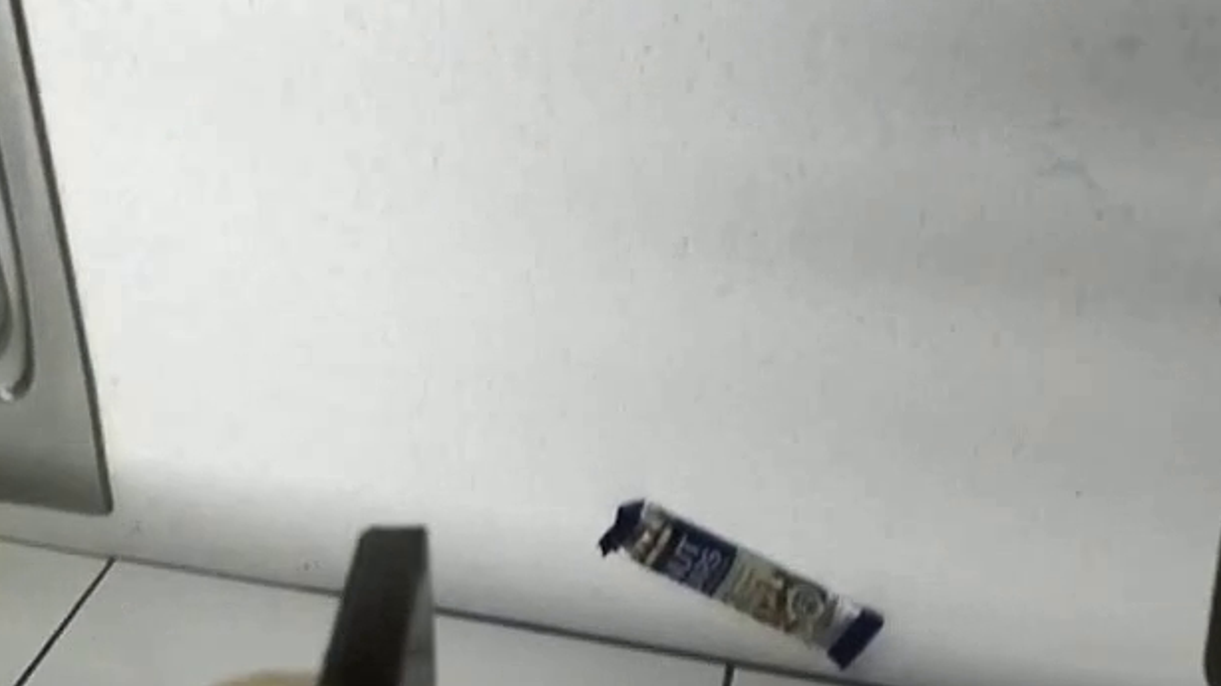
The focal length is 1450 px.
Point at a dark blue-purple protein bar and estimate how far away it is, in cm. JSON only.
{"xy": [689, 553], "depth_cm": 83.2}
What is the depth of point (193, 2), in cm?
71.9
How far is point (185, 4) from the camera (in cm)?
72.1
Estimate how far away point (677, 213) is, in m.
0.72
